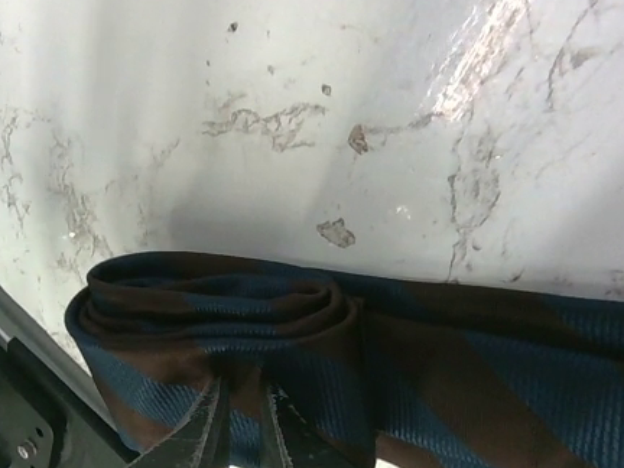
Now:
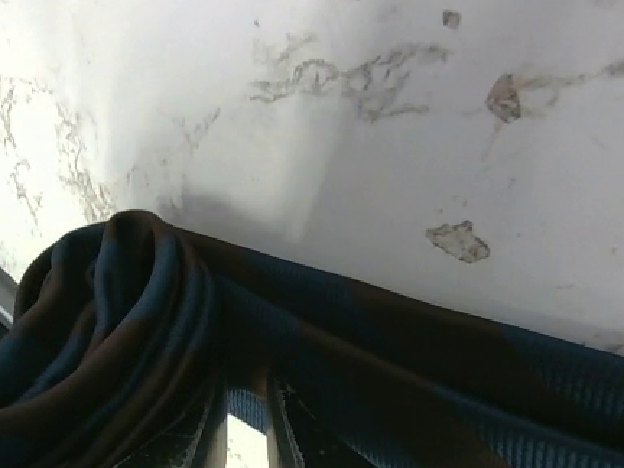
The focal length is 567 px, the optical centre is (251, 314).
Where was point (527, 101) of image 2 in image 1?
[370, 141]
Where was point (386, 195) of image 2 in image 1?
[290, 202]
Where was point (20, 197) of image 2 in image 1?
[10, 205]
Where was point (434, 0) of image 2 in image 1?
[316, 77]
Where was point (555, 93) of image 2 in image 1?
[385, 137]
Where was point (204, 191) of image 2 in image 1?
[165, 199]
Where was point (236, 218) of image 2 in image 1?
[188, 220]
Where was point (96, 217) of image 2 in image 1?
[76, 221]
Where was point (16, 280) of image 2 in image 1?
out of view
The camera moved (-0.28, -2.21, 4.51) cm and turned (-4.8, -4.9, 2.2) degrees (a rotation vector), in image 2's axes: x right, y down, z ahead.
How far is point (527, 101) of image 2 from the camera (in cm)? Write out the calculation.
Match in image 1: (370, 141)
Lens distortion: small
With the camera's turn undone = (370, 141) rotated by (4.8, 4.9, -2.2) degrees = (418, 77)
Disparity in x = 418 - 527 = -109 px
Pixels from centre = 418 - 251 = 167 px
Depth = (focal length × move right - pixels from centre × move ahead) / disparity = (567 × (-0.28) - 167 × 4.51) / (-109) = (-158.76 - 753.17) / (-109) = -911.93 / (-109) = 8.4 cm
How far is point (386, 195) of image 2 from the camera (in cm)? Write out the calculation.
Match in image 1: (290, 202)
Lens distortion: small
With the camera's turn undone = (290, 202) rotated by (4.8, 4.9, -2.2) degrees = (335, 148)
Disparity in x = 335 - 386 = -51 px
Pixels from centre = 335 - 251 = 84 px
Depth = (focal length × move right - pixels from centre × move ahead) / disparity = (567 × (-0.28) - 84 × 4.51) / (-51) = (-158.76 - 378.84) / (-51) = -537.6 / (-51) = 10.5 cm
